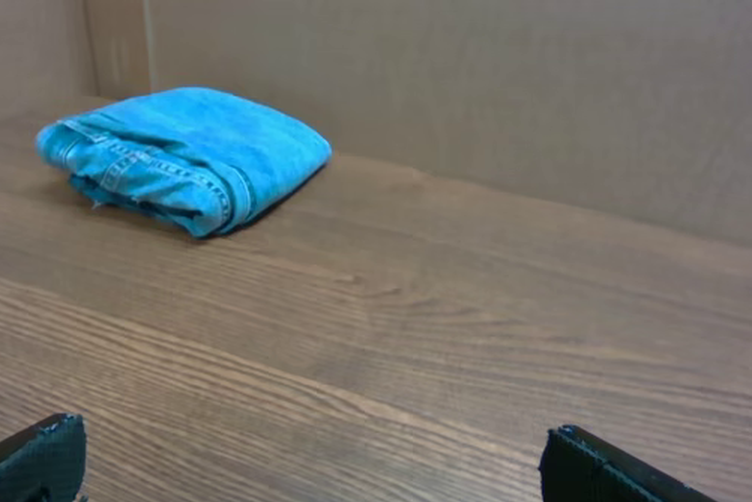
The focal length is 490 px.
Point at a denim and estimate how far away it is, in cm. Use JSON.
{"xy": [185, 155], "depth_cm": 42.7}
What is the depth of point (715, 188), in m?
0.524
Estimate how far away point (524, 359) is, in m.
0.353
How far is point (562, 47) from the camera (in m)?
0.498
